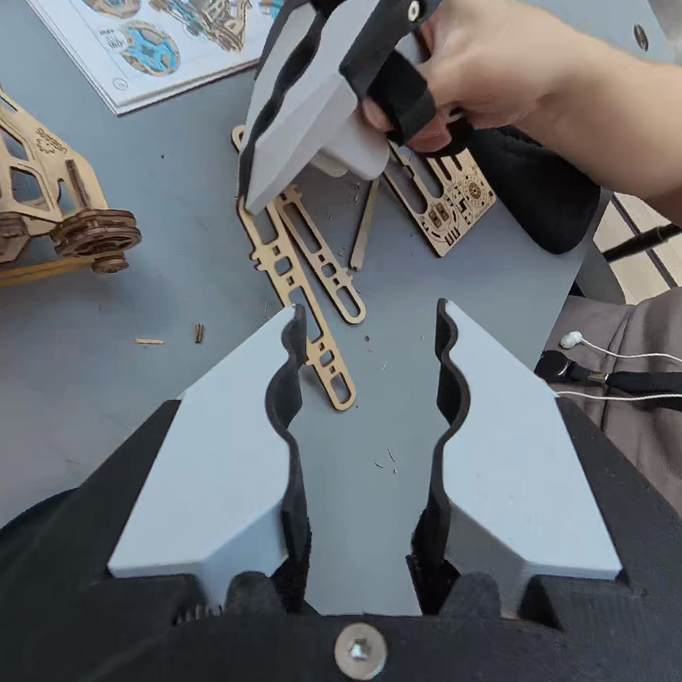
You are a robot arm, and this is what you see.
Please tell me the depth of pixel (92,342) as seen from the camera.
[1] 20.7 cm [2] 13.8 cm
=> [1] 20.7 cm
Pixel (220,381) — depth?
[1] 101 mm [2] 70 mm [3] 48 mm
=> [1] 101 mm
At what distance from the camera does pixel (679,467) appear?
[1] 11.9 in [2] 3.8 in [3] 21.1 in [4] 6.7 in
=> [1] 11.9 in
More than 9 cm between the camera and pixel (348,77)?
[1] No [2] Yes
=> [2] Yes
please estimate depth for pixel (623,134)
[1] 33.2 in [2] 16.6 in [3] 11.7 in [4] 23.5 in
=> [3] 11.7 in
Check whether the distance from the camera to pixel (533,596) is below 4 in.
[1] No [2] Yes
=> [2] Yes
